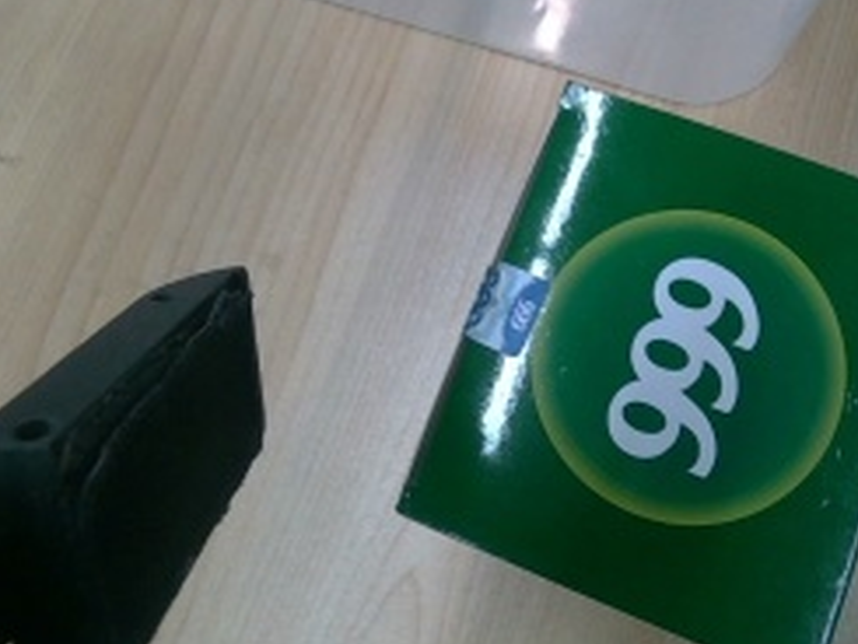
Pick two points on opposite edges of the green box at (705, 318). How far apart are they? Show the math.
Actual size ~ 8.4 cm
Edges: (604, 601), (766, 150)
Apparent size = sqrt((766 - 604)**2 + (601 - 150)**2) = 479 px
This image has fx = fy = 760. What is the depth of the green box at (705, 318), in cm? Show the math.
Distance from the camera = focal length * actual size / apparent size = 760 * 8.4 / 479 = 13.3 cm
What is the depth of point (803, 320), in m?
0.133
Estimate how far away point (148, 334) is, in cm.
7.5
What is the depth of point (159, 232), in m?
0.231
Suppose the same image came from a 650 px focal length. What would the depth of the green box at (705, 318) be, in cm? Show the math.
Distance from the camera = focal length * actual size / apparent size = 650 * 8.4 / 479 = 11.4 cm
